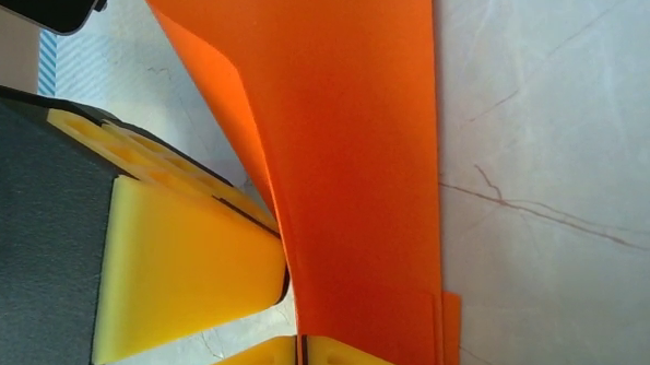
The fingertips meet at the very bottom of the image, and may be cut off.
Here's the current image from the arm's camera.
How far does the orange sheet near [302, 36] lie from the point of view of this shot, in m? Return JSON.
=> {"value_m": 0.096}
pointing at the orange sheet: required horizontal and vertical move
In m, please. Return JSON. Count left and up as positive.
=> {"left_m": 0.000, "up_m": 0.062}
